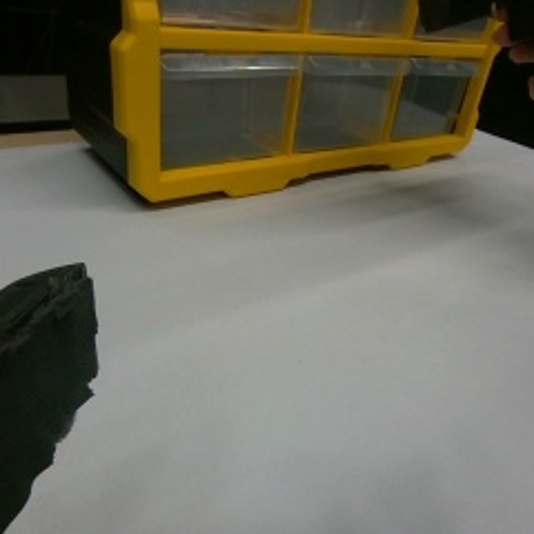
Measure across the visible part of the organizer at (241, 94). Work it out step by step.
Actual span: about 41.0 cm
Edge pixels: (70, 101), (477, 101)
Apparent span = 477 - 70 = 407 px
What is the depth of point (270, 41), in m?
0.341
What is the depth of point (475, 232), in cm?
39.0
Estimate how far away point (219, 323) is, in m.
0.252
